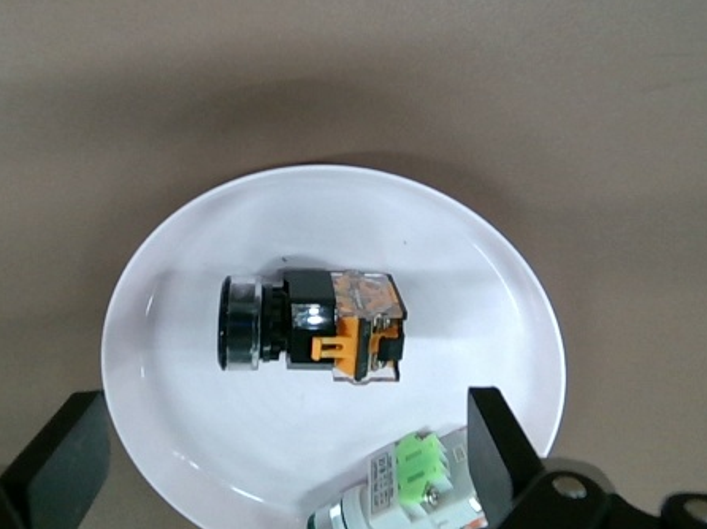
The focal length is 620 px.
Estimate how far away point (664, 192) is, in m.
0.232
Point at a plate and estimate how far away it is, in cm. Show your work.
Position in the image: (244, 450)
Opposite edges: (117, 427), (523, 262)
Span in the image = √((523 − 117)² + (427 − 262)²) = 438 px
Physical span ≈ 18.1 cm
Distance from the camera = focal length × physical span / span in the image = 620 × 18.1 / 438 = 25.6 cm
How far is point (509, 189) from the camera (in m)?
0.236
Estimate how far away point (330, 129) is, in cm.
23.5
